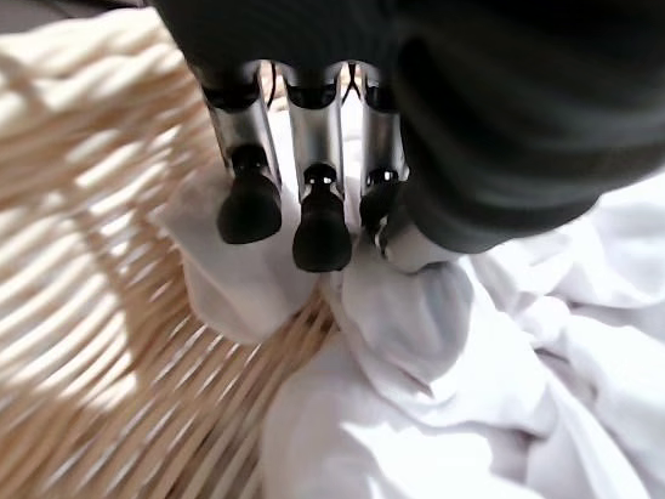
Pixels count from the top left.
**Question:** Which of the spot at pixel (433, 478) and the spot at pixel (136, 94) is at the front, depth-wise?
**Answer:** The spot at pixel (433, 478).

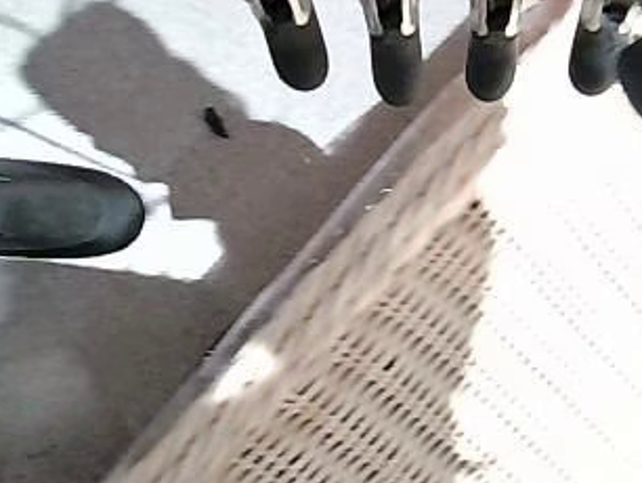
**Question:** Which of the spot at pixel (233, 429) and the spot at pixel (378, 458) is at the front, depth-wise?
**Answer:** The spot at pixel (233, 429).

